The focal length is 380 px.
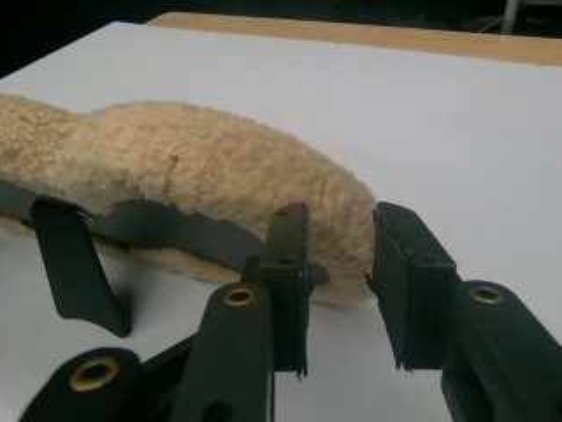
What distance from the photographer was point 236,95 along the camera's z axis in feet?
1.215

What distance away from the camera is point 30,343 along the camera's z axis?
0.715 feet

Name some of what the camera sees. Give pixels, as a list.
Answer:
- dark grey lining strip (155,227)

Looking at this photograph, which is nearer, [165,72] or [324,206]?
[324,206]

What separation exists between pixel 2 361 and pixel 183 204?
0.582ft

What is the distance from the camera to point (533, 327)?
0.189ft

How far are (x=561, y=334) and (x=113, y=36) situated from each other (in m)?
0.610

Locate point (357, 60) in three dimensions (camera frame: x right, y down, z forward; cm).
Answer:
(7.7, -15.2, 38.0)

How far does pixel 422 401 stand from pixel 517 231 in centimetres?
11.3

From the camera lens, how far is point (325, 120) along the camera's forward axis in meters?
0.316

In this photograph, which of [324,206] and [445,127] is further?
[445,127]

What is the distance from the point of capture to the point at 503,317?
0.060m

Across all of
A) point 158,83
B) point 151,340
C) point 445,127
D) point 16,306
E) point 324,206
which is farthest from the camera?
point 158,83

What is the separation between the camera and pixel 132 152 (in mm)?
127

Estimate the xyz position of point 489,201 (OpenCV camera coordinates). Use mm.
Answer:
(128, -6, 225)

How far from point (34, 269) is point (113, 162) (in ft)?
0.563

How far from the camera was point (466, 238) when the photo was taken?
8.28 inches

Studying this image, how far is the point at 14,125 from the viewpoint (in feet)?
0.442
